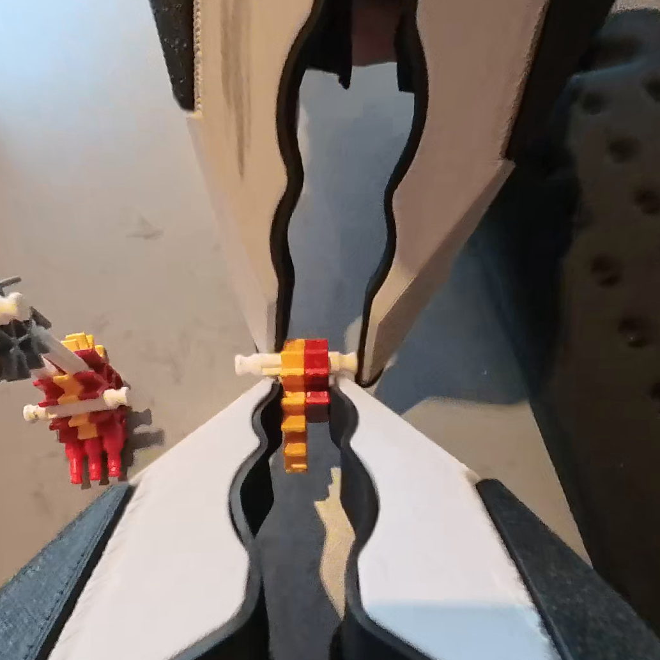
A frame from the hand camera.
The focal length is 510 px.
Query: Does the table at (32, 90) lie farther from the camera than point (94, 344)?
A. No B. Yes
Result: B. Yes
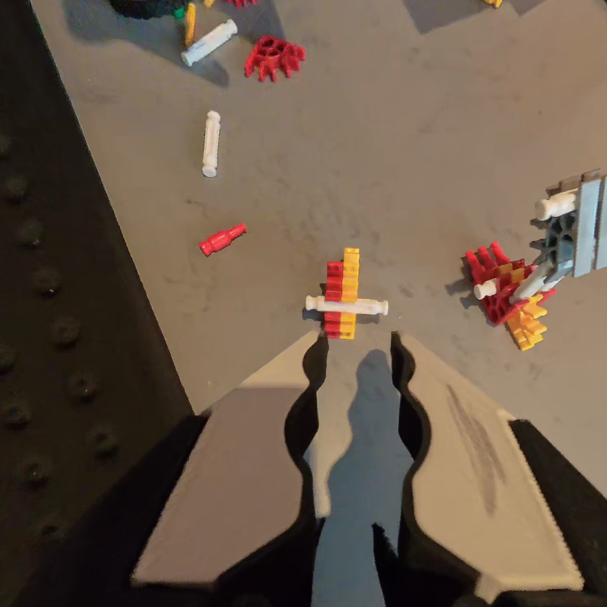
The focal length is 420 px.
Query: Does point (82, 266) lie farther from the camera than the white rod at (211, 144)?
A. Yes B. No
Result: B. No
